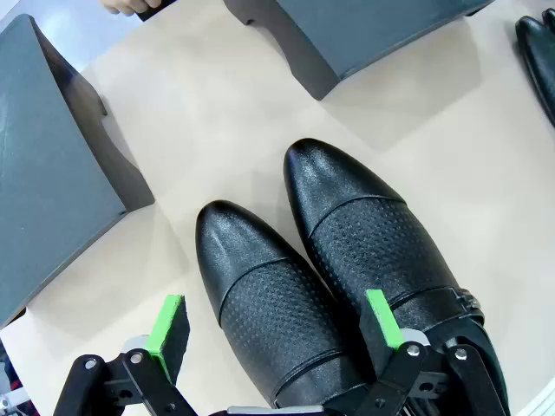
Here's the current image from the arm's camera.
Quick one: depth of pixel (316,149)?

around 227 mm

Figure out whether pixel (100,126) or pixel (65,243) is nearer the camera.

pixel (65,243)

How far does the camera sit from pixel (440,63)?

around 264 mm

